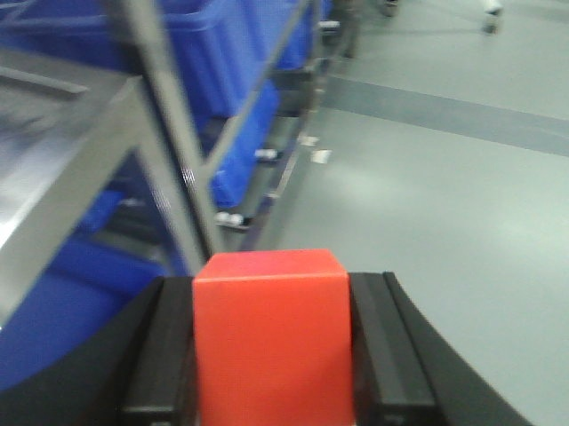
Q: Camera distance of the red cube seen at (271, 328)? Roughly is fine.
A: About 0.10 meters.
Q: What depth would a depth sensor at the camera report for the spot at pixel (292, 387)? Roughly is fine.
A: About 0.10 meters.
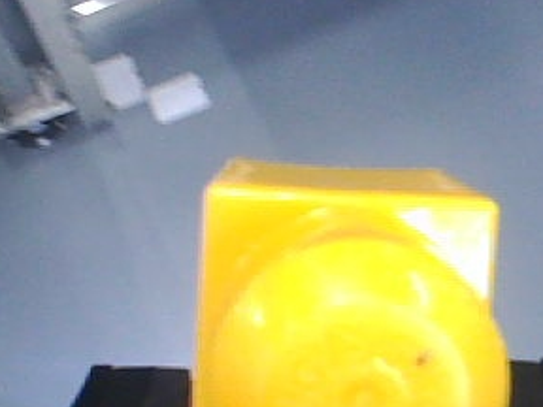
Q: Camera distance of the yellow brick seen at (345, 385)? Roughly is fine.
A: About 0.10 meters.
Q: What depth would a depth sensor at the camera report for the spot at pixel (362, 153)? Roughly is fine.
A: About 1.18 meters.
